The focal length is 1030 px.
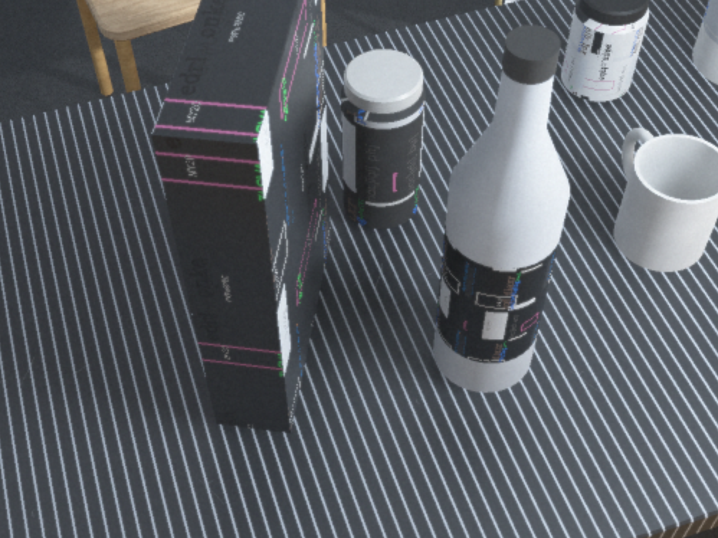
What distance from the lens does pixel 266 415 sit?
74.7 cm

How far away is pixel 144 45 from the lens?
8.168 ft

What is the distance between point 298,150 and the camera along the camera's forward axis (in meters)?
0.66

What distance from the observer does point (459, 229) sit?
2.181 feet

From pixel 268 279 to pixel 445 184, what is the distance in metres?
0.34

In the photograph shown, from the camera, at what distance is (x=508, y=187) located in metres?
0.63

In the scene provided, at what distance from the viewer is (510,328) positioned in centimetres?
72.4

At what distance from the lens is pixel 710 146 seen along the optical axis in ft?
2.73

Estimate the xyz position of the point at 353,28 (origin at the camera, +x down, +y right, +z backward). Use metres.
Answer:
(-0.582, -0.015, -2.522)

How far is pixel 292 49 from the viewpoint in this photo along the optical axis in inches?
23.74

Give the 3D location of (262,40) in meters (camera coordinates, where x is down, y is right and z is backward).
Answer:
(-0.127, -0.054, -0.581)

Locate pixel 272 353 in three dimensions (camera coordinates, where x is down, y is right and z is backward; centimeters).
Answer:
(5.6, -5.7, -68.2)

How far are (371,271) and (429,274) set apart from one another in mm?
48

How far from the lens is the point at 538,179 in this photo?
628mm
